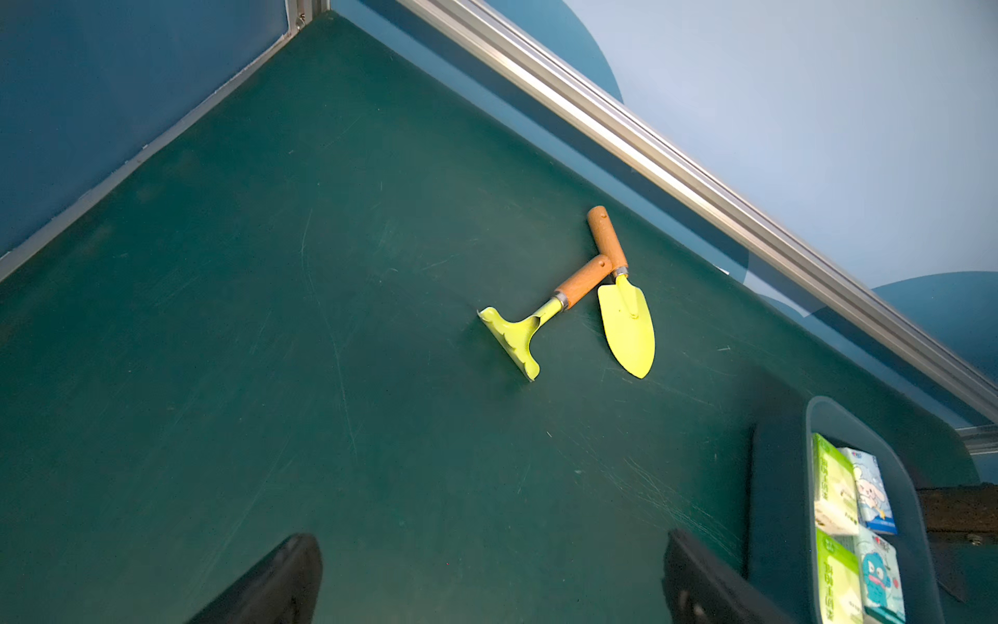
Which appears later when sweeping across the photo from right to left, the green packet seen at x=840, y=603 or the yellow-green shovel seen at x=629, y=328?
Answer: the yellow-green shovel
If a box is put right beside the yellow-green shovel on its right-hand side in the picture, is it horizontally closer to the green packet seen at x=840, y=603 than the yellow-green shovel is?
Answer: yes
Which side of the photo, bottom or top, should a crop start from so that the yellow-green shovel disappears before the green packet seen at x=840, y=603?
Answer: top
